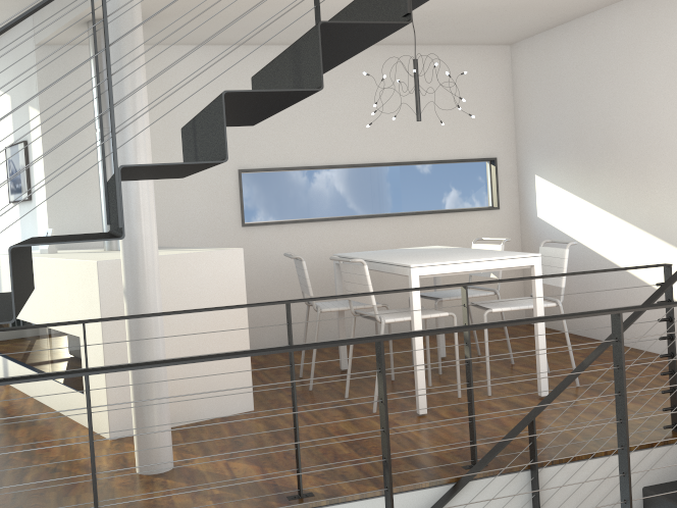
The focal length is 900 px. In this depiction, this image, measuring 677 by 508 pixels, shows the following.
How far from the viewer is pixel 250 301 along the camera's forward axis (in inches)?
257

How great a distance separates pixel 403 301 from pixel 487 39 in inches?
81.5

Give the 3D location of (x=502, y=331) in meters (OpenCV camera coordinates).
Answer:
(1.24, 0.58, 6.79)

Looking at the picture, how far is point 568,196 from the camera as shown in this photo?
633 cm

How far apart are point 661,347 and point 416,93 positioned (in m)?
2.15

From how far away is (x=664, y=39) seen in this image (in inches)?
202

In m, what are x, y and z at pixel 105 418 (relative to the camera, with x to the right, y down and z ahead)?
(-1.10, 0.78, 4.39)

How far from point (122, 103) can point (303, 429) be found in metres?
1.69

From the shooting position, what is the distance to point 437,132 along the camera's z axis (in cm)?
686

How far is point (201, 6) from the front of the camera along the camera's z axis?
515cm

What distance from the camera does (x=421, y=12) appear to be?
18.3 feet

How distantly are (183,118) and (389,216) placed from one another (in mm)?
1660

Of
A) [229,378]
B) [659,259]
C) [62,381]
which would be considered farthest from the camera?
[659,259]

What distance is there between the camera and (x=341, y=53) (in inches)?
106

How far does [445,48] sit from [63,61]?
9.02ft

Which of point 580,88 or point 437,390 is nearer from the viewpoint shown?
point 437,390

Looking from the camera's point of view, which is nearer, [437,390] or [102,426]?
[102,426]

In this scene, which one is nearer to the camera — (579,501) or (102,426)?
(579,501)

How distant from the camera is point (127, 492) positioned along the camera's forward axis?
3524 millimetres

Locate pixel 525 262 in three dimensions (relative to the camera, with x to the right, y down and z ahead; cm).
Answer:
(93, 4, 446)

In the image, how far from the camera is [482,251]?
4952mm

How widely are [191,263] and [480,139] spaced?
3.17m

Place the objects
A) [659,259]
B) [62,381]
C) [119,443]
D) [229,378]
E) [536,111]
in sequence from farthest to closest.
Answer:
[536,111] > [659,259] > [62,381] > [229,378] > [119,443]
